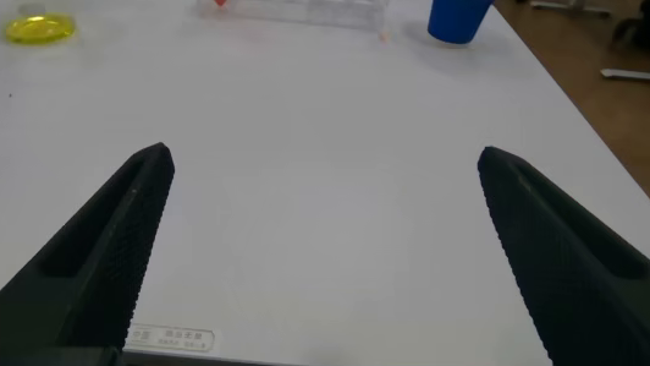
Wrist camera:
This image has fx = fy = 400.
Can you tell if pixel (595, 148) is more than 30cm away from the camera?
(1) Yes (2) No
(1)
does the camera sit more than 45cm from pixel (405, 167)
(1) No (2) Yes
(1)
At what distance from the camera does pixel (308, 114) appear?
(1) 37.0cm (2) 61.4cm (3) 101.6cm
(1)
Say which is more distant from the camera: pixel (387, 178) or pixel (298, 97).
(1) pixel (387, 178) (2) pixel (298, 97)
(2)
